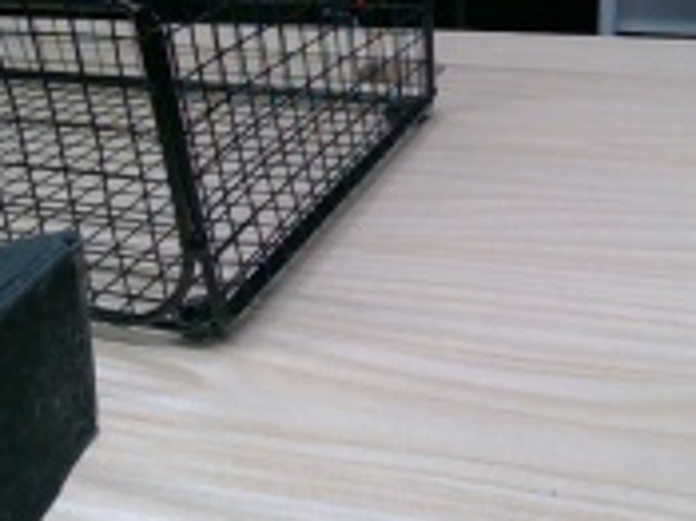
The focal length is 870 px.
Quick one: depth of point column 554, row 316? 0.266 m
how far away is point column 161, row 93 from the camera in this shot 0.219 m
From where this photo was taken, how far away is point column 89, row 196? 0.367 m
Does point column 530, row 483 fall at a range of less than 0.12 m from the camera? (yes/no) no
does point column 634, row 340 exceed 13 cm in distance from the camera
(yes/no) yes
